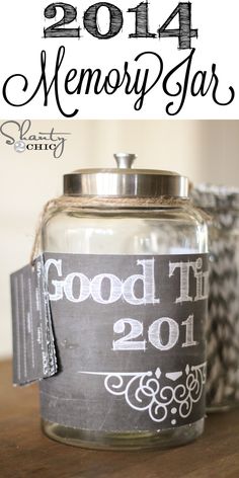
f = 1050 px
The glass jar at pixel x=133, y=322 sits 879 mm from the camera.
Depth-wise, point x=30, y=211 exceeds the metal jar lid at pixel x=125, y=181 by 322 mm.
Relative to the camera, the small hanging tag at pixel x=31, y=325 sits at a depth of 926 mm.
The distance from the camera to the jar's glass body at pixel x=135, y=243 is 991 mm.
